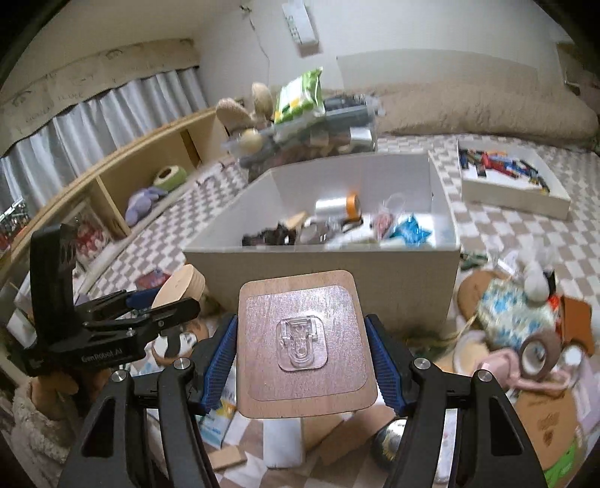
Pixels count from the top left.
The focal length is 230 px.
- depth excess of the point at (x=406, y=74) over the square board at (x=306, y=344) (cm): 70.1
- the point at (x=484, y=280) depth value (cm): 22.4
- the point at (x=351, y=124) camera depth (cm): 43.3
- depth of the point at (x=462, y=152) (cm): 50.9
- the point at (x=110, y=178) depth (cm): 69.0
- the point at (x=360, y=90) depth (from camera) (cm): 86.1
- sensor-to-point at (x=387, y=157) distance (cm): 34.3
- point-to-point distance the square board at (x=306, y=344)–the point at (x=110, y=178) (cm): 108.1
